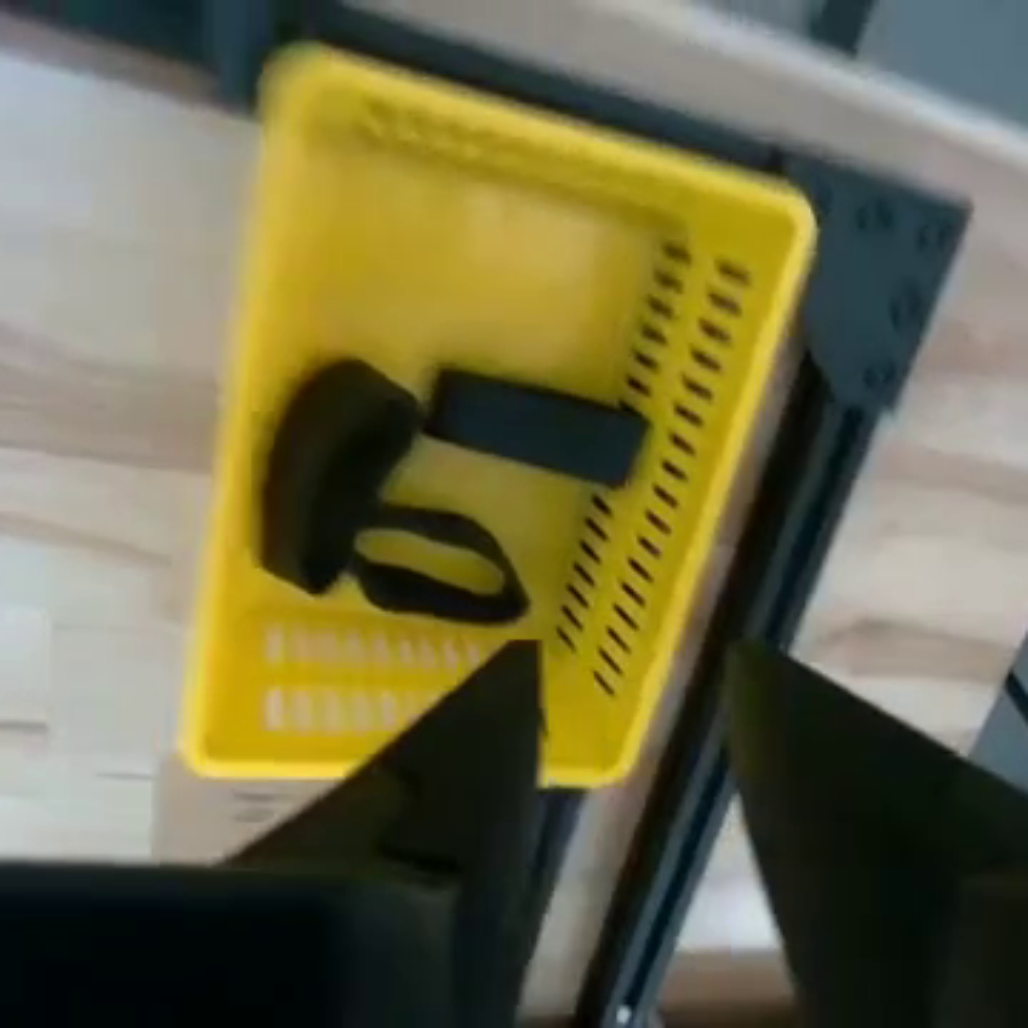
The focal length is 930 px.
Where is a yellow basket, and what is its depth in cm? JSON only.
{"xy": [495, 241], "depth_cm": 23.5}
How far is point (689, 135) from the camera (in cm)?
22.5
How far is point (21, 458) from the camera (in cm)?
22.7
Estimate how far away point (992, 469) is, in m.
0.320
